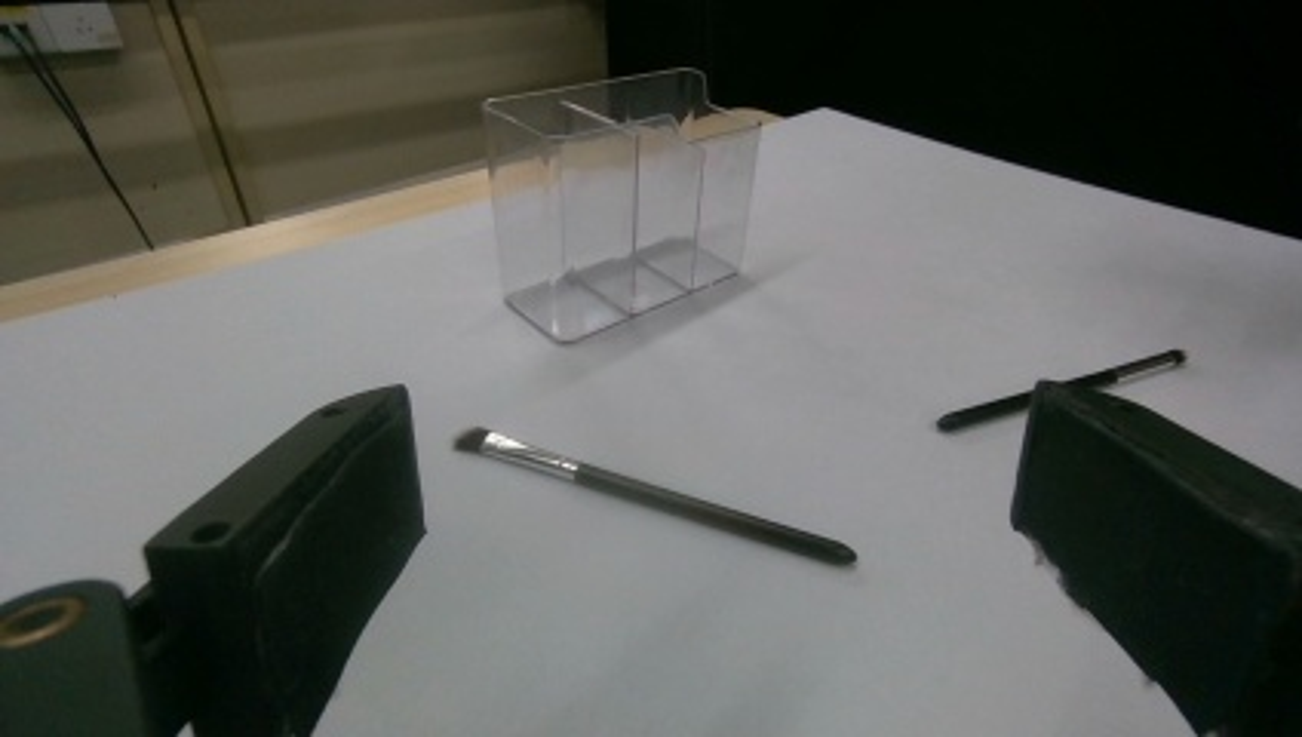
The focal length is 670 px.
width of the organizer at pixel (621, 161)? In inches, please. 5.2in
